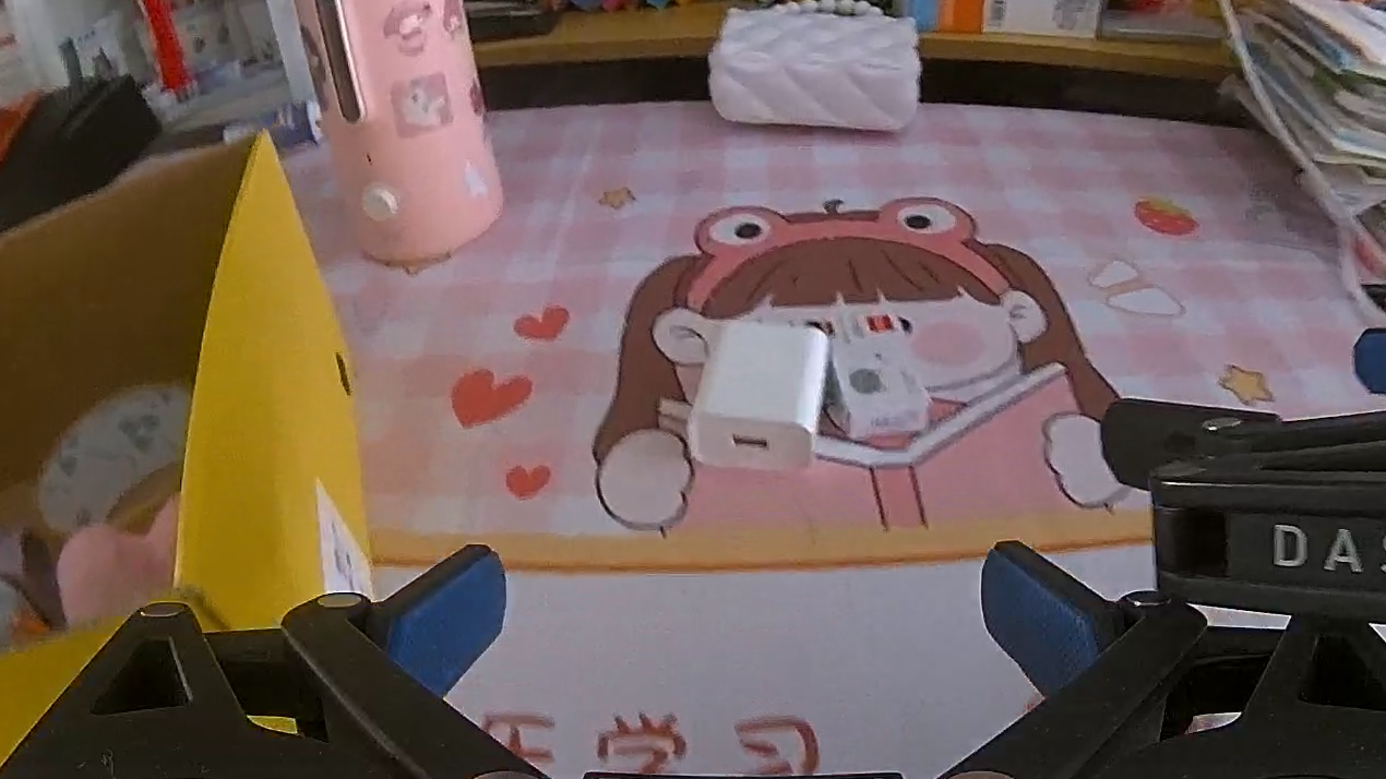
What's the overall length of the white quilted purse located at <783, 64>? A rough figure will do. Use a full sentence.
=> At full length, the white quilted purse located at <783, 64> measures close to 121mm.
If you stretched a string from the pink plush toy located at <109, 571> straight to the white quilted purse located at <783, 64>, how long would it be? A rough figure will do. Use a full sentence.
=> The distance from the pink plush toy located at <109, 571> to the white quilted purse located at <783, 64> is 405mm.
